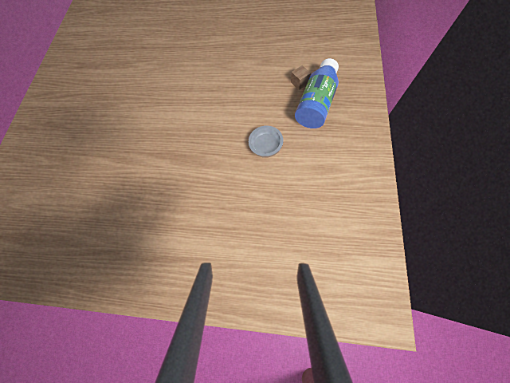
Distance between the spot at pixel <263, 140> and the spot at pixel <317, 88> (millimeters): 113
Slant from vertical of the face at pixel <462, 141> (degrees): 0
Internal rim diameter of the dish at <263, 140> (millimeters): 47
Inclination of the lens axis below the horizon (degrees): 70
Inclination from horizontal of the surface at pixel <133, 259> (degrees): 0
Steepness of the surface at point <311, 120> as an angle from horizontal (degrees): 90
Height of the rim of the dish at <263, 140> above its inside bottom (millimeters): 11
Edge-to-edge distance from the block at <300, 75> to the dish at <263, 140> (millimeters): 96
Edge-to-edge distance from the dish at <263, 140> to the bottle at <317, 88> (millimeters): 33
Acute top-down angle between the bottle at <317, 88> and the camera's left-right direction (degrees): 68
